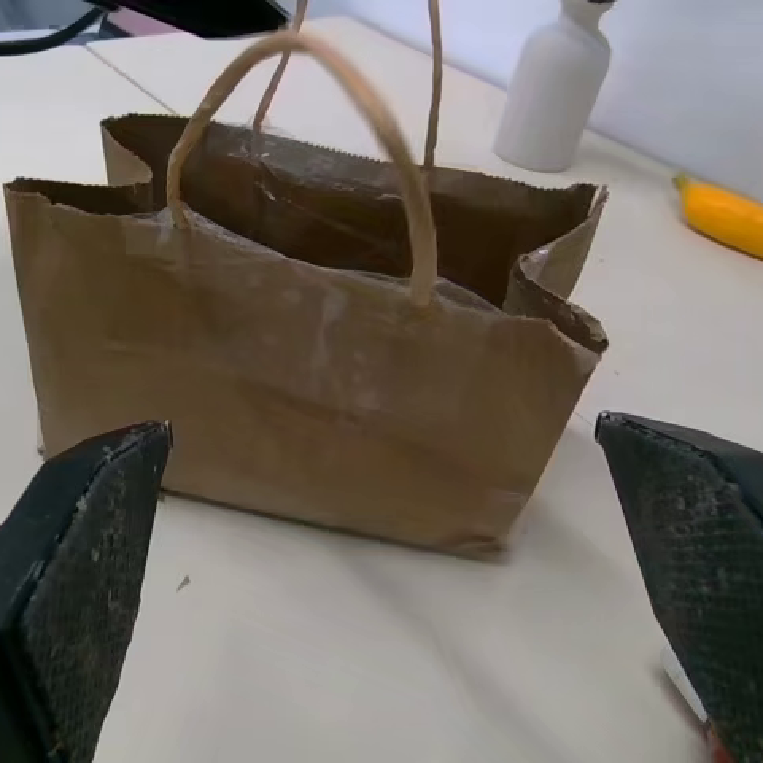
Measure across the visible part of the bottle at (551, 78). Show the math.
Physical size ≈ 8.0 cm
Opposite edges: (516, 66), (596, 94)
Size in pixels = √((596 − 516)² + (94 − 66)²) = 85 px
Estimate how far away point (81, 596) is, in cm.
6.7
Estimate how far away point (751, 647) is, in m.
0.07
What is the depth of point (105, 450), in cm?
8.1
